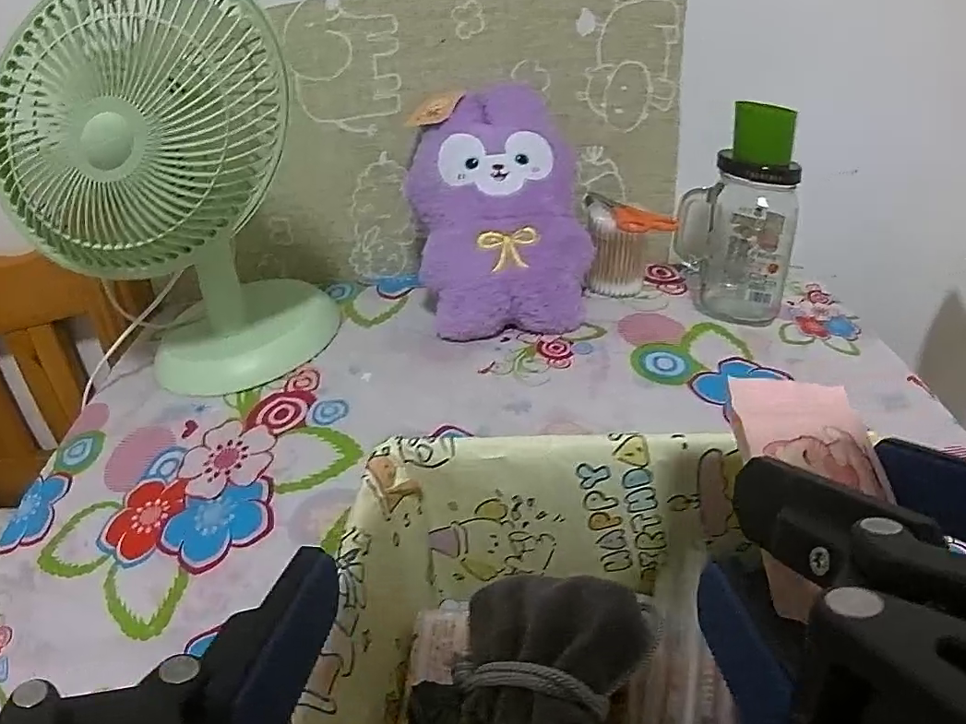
Prompt: If you moved straight from the lens to each object at the same pace, which trip, to the grey drawstring pouch at (552, 646) or the green fan at (137, 116), would be slower?
[A] the green fan
[B] the grey drawstring pouch
Response: A

Prompt: If I push the green fan at (137, 116) from its left side, will it move toward the centre or away from the centre of the photo?
[A] toward the centre
[B] away from the centre
Response: A

Prompt: With 12 o'clock as straight ahead, which is closer to the direction of the green fan at (137, 116) for a viewer in front of the camera looking back at it: 9 o'clock or 3 o'clock?
[A] 9 o'clock
[B] 3 o'clock
Response: B

Prompt: To photograph it on a seamless paper sweep, which of the purple plush toy at (490, 183) or the grey drawstring pouch at (552, 646) would need the longer sheet?
[A] the purple plush toy
[B] the grey drawstring pouch
Response: A

